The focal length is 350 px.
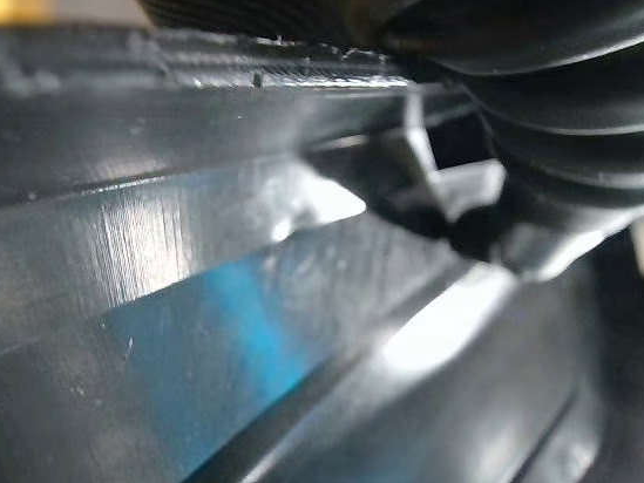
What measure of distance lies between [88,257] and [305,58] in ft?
0.161

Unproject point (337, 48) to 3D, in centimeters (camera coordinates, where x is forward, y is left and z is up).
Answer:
(5.3, -0.2, 2.8)

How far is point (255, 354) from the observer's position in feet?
0.266

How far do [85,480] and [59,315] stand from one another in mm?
30

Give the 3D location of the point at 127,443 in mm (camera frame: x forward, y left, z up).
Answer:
(67, 37, -38)

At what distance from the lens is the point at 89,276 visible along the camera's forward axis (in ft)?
0.208

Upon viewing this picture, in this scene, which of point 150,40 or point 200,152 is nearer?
point 150,40

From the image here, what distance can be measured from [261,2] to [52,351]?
7.1 cm

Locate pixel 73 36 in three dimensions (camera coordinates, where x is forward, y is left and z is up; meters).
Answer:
(0.036, 0.024, 0.020)

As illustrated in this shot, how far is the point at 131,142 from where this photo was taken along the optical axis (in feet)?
0.172

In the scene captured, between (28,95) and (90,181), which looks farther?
(90,181)

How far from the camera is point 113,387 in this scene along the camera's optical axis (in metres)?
0.066

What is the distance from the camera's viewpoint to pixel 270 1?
2.58 inches

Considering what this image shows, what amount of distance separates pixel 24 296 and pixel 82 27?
4.5 cm

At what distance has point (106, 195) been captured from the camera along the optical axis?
6.4 centimetres

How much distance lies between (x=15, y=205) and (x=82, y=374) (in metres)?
0.030

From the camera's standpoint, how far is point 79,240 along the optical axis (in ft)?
0.203

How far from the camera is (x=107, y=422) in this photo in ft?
0.216

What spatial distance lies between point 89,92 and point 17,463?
61 millimetres

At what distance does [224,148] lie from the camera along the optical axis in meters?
0.068

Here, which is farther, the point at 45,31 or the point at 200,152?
the point at 200,152
